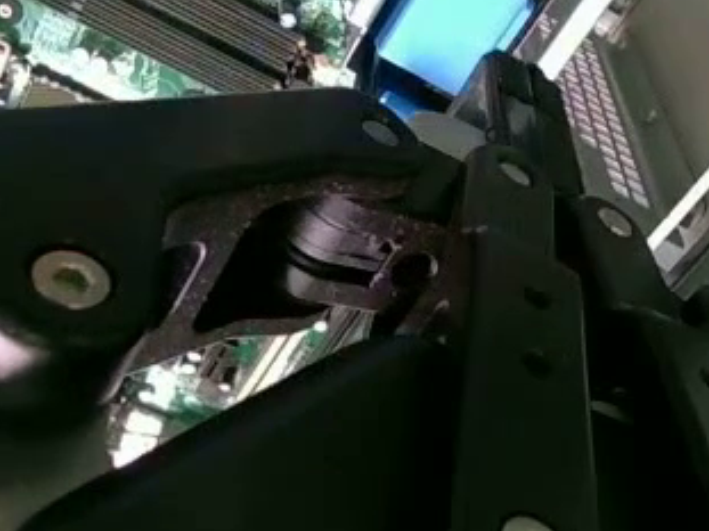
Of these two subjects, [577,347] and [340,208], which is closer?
[577,347]

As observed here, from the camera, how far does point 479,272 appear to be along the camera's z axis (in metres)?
0.093

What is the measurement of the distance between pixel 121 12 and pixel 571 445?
0.288 metres

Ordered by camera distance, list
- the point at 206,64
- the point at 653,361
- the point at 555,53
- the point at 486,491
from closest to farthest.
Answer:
the point at 486,491
the point at 653,361
the point at 555,53
the point at 206,64

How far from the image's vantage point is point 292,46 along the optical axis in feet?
1.072

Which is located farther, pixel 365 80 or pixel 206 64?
pixel 206 64

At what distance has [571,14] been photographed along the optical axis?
175 millimetres

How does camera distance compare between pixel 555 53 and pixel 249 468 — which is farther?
pixel 555 53

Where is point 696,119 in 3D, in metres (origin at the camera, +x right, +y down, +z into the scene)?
(0.096, -0.041, 0.243)

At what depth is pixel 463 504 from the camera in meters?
0.067

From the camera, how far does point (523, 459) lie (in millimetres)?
74

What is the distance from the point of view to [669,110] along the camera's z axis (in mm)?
263

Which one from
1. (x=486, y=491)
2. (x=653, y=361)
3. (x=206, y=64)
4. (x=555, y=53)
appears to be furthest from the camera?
(x=206, y=64)

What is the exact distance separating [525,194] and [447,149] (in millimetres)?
16

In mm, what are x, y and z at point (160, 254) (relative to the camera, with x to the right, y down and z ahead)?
(-17, -1, 81)

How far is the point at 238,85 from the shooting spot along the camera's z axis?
33.9 cm

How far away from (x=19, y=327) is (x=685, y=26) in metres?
0.259

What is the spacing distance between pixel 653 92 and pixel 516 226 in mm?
194

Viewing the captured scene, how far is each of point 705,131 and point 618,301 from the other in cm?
14.8

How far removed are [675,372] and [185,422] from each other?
0.385 metres

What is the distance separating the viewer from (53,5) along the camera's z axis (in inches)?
12.84

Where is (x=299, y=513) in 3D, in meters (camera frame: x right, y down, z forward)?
(-0.004, 0.019, 0.071)

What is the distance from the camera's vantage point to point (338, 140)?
0.354 feet
